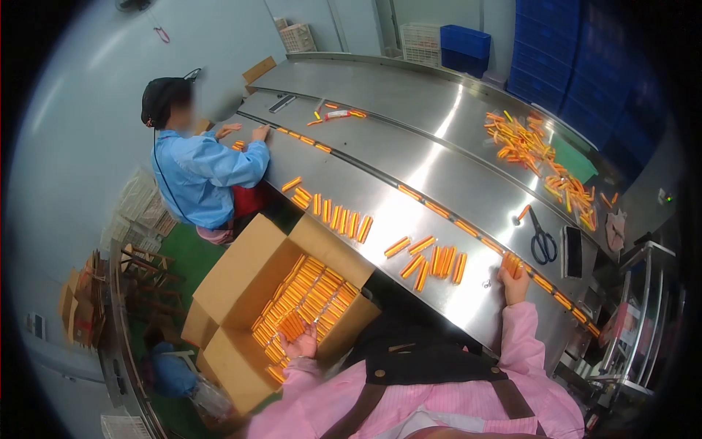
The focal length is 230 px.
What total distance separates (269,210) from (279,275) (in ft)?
1.256

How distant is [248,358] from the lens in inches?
24.09

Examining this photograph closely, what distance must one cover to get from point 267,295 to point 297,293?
0.128 m

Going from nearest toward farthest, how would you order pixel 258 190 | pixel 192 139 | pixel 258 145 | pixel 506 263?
pixel 506 263 → pixel 192 139 → pixel 258 145 → pixel 258 190

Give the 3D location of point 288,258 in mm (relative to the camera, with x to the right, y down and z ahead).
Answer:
(-234, 99, 840)

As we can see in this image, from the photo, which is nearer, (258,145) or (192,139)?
(192,139)

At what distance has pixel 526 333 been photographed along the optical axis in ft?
1.130

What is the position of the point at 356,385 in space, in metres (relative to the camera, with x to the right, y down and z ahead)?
(0.010, 0.218, 0.267)

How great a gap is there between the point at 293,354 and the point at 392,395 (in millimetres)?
391

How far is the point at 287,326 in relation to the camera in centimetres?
54.9

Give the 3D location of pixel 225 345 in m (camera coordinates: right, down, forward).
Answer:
(-0.428, 0.390, 0.618)

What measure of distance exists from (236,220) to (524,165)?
1219 mm

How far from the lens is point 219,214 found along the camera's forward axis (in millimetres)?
805

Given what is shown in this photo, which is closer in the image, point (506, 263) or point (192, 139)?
point (506, 263)

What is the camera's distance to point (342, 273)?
0.665 m

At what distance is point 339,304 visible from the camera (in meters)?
0.765

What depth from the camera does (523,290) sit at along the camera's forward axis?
16.48 inches

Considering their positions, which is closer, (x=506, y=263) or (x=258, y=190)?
(x=506, y=263)

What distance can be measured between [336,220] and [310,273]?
28.3 centimetres

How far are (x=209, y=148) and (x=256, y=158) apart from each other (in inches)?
7.29

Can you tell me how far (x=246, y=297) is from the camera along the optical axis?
2.367ft

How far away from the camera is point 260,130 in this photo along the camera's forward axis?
3.082 feet

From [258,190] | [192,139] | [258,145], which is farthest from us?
[258,190]
